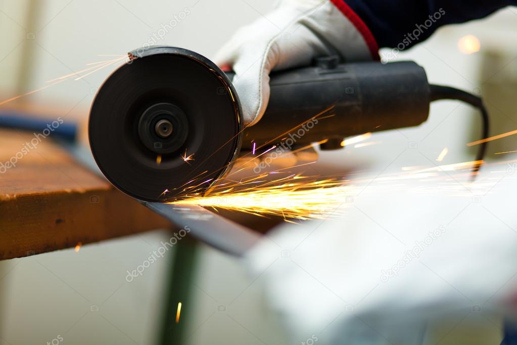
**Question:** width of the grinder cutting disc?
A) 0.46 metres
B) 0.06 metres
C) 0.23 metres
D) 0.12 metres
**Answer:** D

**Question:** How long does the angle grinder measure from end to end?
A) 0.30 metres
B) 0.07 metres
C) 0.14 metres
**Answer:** A

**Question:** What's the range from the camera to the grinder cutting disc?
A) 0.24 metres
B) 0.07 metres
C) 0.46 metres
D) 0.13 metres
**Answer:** C

